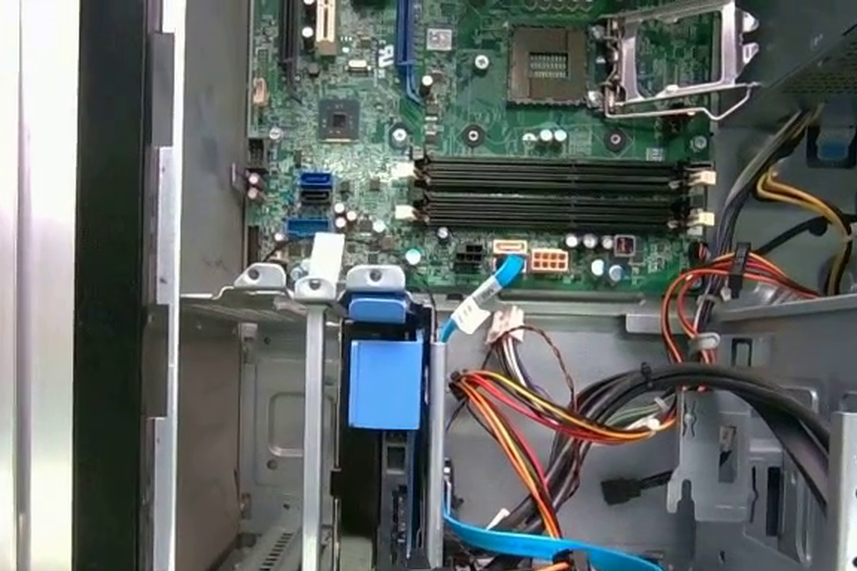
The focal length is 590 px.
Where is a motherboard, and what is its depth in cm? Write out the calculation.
Location: (440, 133)
Edge pixels: (249, 143), (710, 147)
Size in pixels = sqrt((710 - 249)^2 + (147 - 143)^2) = 461 px
Actual size: about 24.4 cm
Depth = focal length * actual size / size in pixels = 590 * 24.4 / 461 = 31.2 cm
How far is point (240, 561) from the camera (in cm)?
27.8
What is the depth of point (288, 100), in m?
0.314
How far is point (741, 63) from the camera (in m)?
0.285
